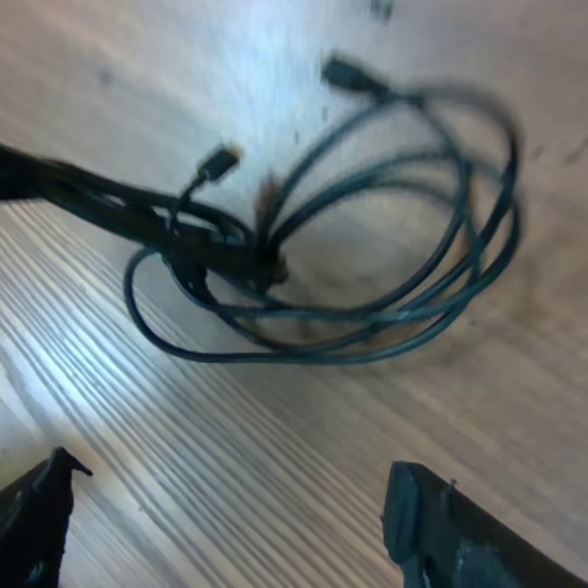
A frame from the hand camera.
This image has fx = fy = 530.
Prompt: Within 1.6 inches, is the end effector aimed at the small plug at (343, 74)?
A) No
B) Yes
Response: A)

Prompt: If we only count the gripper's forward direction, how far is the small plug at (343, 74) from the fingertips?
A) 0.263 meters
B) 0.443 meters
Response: A)

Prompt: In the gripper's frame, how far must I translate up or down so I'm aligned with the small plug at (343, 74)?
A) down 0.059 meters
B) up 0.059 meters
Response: B)

